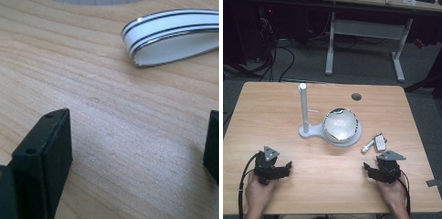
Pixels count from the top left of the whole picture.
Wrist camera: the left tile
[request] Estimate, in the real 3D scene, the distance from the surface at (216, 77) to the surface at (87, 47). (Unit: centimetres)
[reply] roughly 7.0 centimetres
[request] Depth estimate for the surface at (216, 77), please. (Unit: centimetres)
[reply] roughly 12.8 centimetres
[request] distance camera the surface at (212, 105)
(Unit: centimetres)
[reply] roughly 11.9 centimetres
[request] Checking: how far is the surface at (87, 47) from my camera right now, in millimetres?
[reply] roughly 141 millimetres
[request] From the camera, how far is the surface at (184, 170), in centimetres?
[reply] roughly 10.3 centimetres
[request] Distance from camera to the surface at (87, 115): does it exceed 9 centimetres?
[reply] yes
